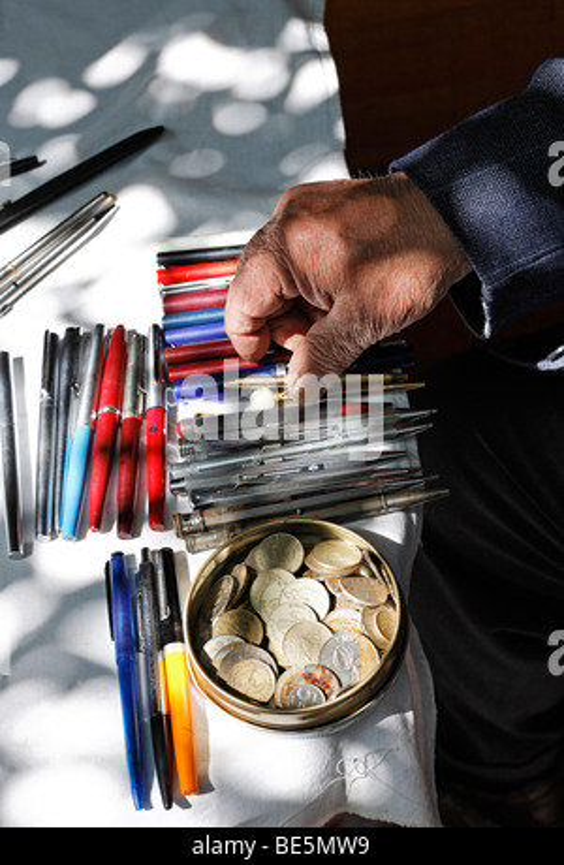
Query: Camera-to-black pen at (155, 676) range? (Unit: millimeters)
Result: Its depth is about 577 millimeters.
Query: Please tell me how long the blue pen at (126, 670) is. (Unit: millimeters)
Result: around 128 millimeters
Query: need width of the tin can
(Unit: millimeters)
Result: Just about 104 millimeters.
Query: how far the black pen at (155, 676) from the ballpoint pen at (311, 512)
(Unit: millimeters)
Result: About 117 millimeters apart.
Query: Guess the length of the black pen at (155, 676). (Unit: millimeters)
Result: That's around 128 millimeters.
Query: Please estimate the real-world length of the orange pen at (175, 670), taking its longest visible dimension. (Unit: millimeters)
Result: Roughly 119 millimeters.
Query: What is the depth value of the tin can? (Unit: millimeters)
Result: About 545 millimeters.
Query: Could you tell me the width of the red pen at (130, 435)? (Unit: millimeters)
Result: Looks like 10 millimeters.
